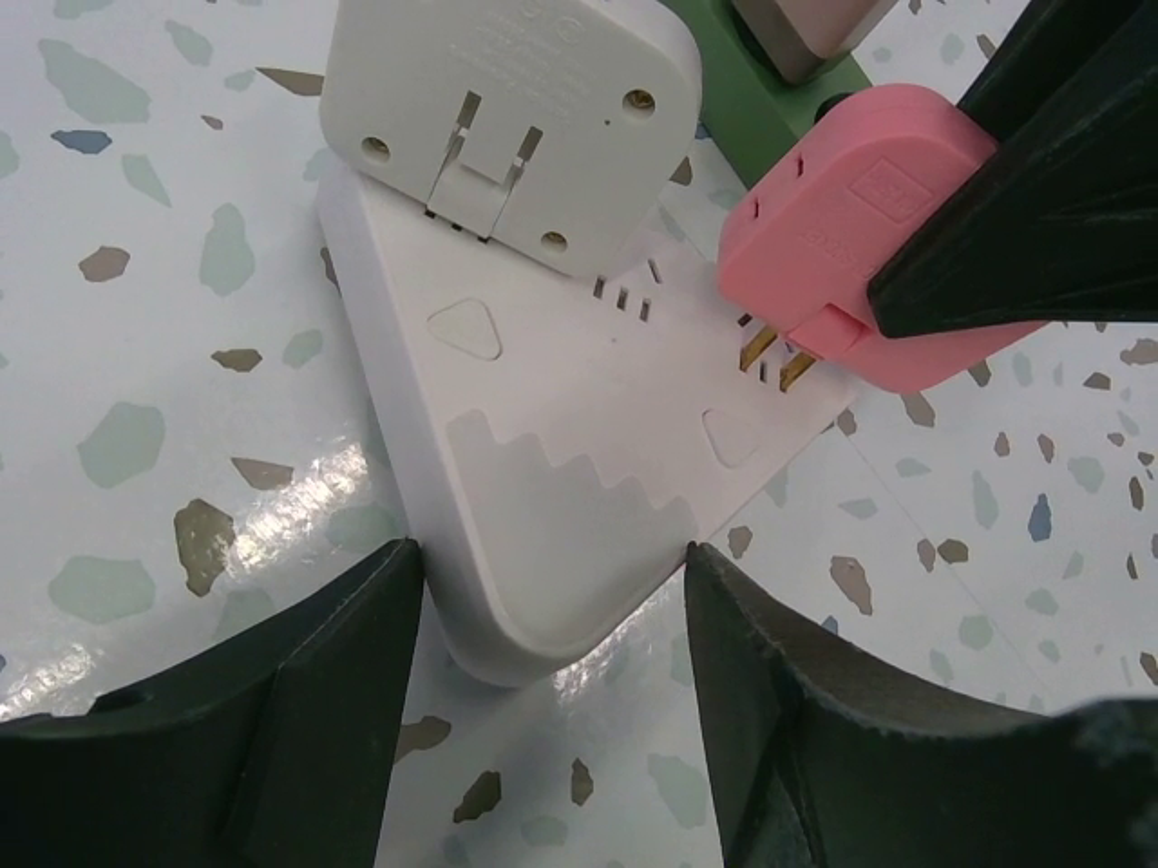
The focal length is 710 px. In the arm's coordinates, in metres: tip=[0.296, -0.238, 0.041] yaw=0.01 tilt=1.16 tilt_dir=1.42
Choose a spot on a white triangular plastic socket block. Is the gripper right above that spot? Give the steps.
White triangular plastic socket block: pixel (543, 471)
Spot straight below the gripper: (551, 556)
Gap right in the image: about -0.006 m
Gap up in the image: about 0.015 m
Image right, in the arm's axes = (cos(yaw), sin(yaw)) = (cos(0.01), sin(0.01)) = (1.000, 0.010)
Image up, in the arm's axes = (-sin(yaw), cos(yaw)) = (-0.010, 1.000)
Move = gap right * image right + gap up * image up = -0.006 * (1.000, 0.010) + 0.015 * (-0.010, 1.000) = (-0.006, 0.015) m
Goal = tip + move = (0.296, -0.238) + (-0.006, 0.015) = (0.290, -0.223) m
Length of the move = sqrt((-0.006)^2 + 0.015^2) = 0.016 m
Lined up (within 0.02 m)? 0.016 < 0.02, so yes
